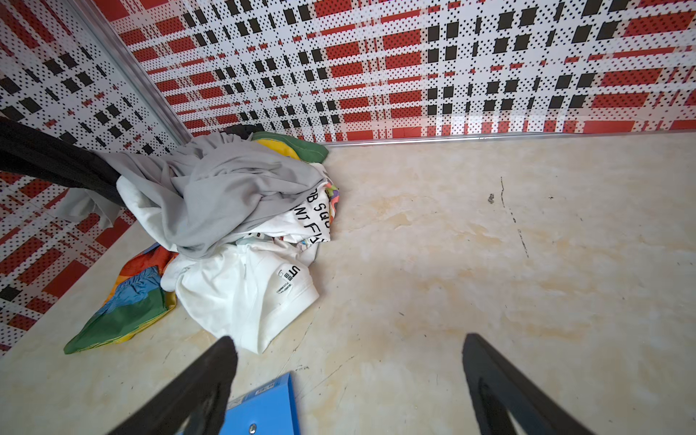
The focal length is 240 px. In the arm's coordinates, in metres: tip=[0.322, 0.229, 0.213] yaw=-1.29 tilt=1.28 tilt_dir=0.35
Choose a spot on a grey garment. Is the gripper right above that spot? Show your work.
Grey garment: at (223, 183)
Spot straight below the gripper: (396, 428)
Offset right in the image ~ -0.192 m
Offset up in the image ~ 0.237 m
Image right, in the arm's axes = (cos(yaw), sin(yaw)) = (cos(-1.29), sin(-1.29)) = (0.277, -0.961)
Image up, in the arm's axes = (-sin(yaw), cos(yaw)) = (0.961, 0.277)
Move = offset right * image right + offset up * image up = -0.192 * (0.277, -0.961) + 0.237 * (0.961, 0.277) = (0.175, 0.250) m
Goal = tip + move = (0.322, 0.229) + (0.175, 0.250) = (0.497, 0.479) m
Length of the move = sqrt(0.175**2 + 0.250**2) = 0.305 m
Lined up (within 0.02 m)? 0.305 >= 0.02, so no
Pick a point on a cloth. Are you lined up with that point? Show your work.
Cloth: at (136, 305)
Spot straight below the gripper: (396, 428)
Offset right in the image ~ -0.374 m
Offset up in the image ~ 0.146 m
Image right, in the arm's axes = (cos(yaw), sin(yaw)) = (cos(-1.29), sin(-1.29)) = (0.277, -0.961)
Image up, in the arm's axes = (-sin(yaw), cos(yaw)) = (0.961, 0.277)
Move = offset right * image right + offset up * image up = -0.374 * (0.277, -0.961) + 0.146 * (0.961, 0.277) = (0.037, 0.400) m
Goal = tip + move = (0.322, 0.229) + (0.037, 0.400) = (0.359, 0.629) m
Length of the move = sqrt(0.037**2 + 0.400**2) = 0.402 m
Lined up (within 0.02 m)? 0.402 >= 0.02, so no
